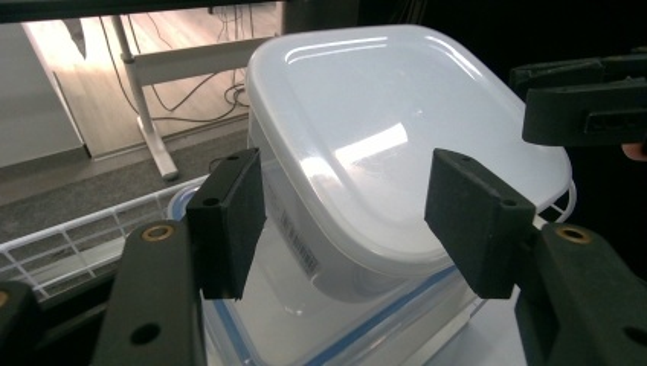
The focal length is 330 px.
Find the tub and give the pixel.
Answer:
(382, 144)

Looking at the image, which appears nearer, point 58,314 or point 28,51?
point 58,314

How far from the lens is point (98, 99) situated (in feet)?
5.898

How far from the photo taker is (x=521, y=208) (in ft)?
0.245

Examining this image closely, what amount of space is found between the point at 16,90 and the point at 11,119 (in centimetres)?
12.1

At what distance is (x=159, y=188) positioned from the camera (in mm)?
1408

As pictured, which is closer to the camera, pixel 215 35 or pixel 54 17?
pixel 54 17

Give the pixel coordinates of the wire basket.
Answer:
(77, 229)

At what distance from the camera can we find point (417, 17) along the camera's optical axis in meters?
1.298

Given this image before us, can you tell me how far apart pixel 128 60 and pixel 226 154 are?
0.565 m

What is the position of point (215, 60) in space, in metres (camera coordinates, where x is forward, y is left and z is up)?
(1.609, 0.525, 0.600)

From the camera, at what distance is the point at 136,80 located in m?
1.432

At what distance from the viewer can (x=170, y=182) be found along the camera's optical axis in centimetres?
144.7

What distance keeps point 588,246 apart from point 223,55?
1765mm

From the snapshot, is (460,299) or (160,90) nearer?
(460,299)

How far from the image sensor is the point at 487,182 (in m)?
0.084

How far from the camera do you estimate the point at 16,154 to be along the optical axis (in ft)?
4.231

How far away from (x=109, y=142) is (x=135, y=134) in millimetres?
118

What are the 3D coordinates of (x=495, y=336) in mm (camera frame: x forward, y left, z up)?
(426, -222, -198)
